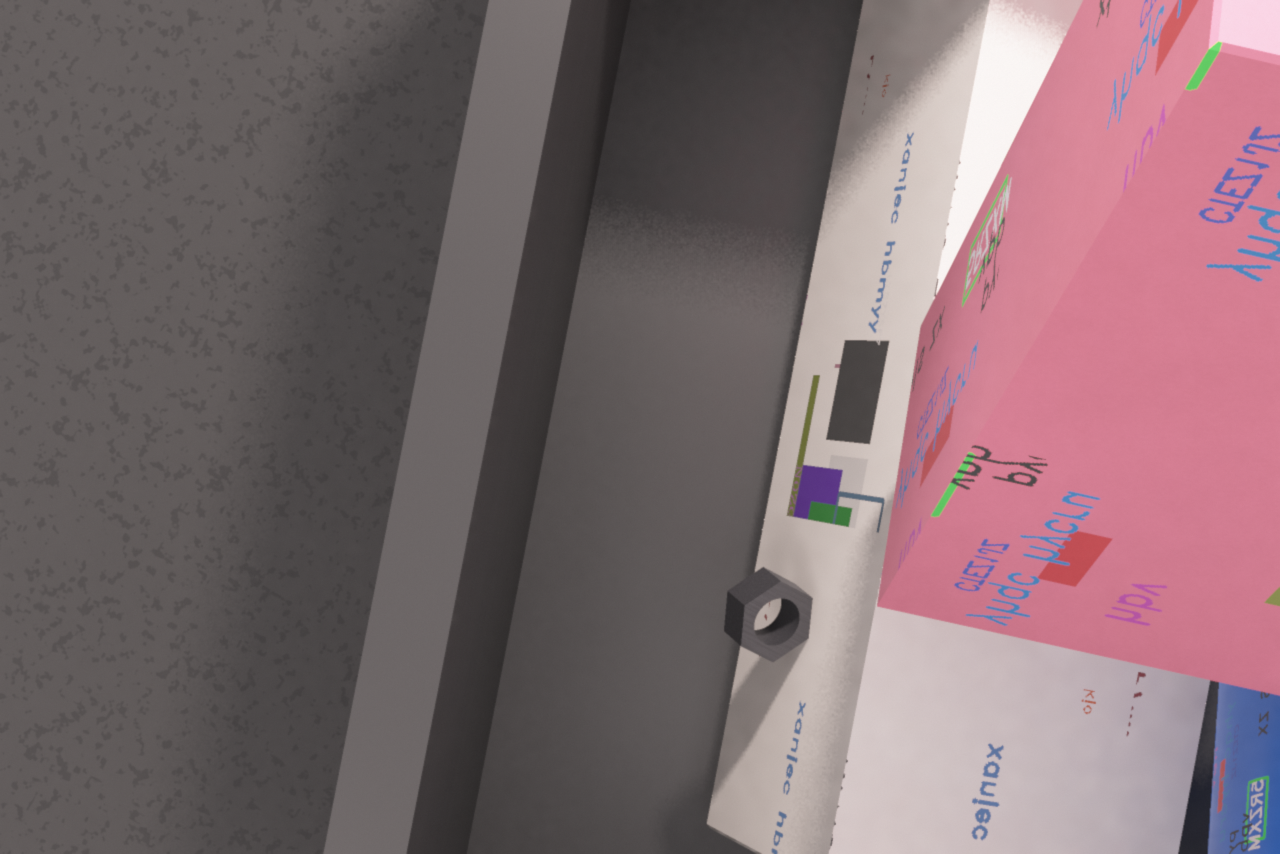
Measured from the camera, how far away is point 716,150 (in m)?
0.617

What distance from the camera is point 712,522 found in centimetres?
61.4

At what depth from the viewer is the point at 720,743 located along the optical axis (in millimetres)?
612

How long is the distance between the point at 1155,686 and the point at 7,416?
0.275 meters

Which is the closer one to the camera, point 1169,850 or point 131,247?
point 1169,850

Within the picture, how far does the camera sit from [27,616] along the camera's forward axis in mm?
620

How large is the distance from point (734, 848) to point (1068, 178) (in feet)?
0.918

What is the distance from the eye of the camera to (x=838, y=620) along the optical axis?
0.538 metres

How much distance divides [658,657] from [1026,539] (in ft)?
0.652

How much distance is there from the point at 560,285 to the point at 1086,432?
195 mm

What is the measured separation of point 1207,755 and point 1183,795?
6.8 cm

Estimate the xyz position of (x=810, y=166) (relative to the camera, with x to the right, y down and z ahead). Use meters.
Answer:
(0.040, -0.061, 0.616)

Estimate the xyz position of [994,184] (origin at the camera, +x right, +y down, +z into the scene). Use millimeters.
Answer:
(59, -41, 436)

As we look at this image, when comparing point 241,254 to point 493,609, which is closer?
point 493,609

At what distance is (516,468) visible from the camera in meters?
0.535

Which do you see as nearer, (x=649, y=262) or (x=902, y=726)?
(x=902, y=726)

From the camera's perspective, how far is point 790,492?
1.890 feet

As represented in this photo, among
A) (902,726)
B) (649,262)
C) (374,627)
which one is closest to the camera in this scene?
(374,627)

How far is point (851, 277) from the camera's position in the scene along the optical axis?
566mm

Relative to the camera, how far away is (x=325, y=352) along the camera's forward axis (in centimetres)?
62.0

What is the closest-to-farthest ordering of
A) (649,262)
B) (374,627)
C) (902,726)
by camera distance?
(374,627) → (902,726) → (649,262)

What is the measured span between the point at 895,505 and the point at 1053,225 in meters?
0.106

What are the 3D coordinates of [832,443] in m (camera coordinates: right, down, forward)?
(0.041, 0.004, 0.559)
